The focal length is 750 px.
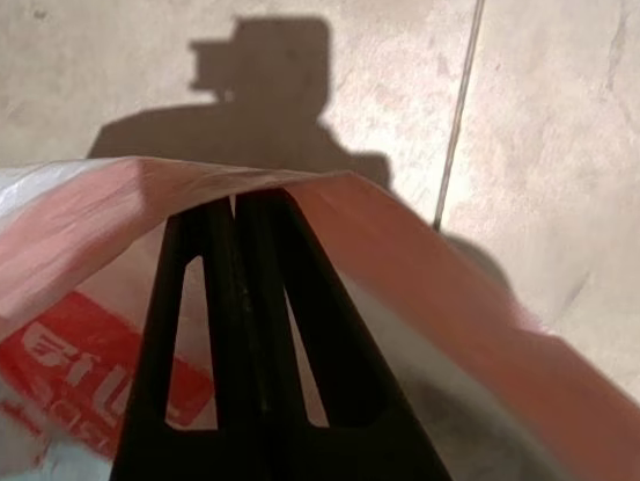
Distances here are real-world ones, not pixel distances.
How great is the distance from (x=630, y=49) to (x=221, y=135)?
0.20 meters

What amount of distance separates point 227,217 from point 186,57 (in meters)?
0.30

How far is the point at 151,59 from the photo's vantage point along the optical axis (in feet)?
1.30

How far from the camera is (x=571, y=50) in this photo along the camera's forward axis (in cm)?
39.2

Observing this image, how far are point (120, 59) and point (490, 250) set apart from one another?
0.22 meters

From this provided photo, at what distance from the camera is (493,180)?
403mm

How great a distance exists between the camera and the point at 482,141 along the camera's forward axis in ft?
1.31

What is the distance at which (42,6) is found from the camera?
1.287 feet

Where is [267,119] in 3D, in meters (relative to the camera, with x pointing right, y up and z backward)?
(-0.029, 0.064, -0.400)

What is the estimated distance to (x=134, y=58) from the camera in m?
0.40

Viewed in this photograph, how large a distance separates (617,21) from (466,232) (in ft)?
0.40

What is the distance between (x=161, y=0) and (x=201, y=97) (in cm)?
5.6

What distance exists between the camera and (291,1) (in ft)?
1.28

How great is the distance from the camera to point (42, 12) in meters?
0.39

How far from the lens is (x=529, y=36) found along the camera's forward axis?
391 mm

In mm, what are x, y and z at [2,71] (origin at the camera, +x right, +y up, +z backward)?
(-179, 96, -398)

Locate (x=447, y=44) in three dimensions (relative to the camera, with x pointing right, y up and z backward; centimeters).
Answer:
(6.1, 9.8, -39.3)

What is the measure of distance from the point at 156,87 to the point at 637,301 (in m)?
0.27
